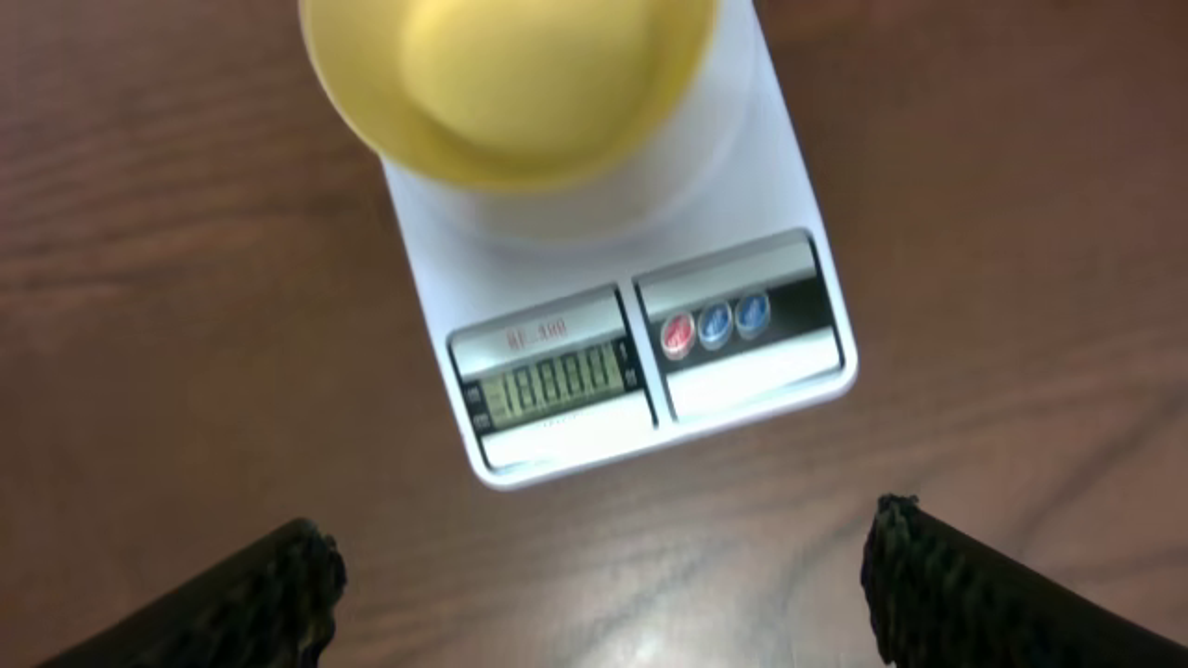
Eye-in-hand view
Question: Any idea how wide the display is?
Answer: approximately 0.020 m

Question: What's the camera depth reading for the white scale?
Answer: approximately 0.226 m

Question: Is it the pale-yellow bowl or the display that's closer to the camera?
Answer: the pale-yellow bowl

Question: Compute the real length of the display.
Answer: approximately 0.053 m

Question: Q: distance between the pale-yellow bowl at <353, 26> and the display at <563, 381>?
Answer: approximately 0.136 m

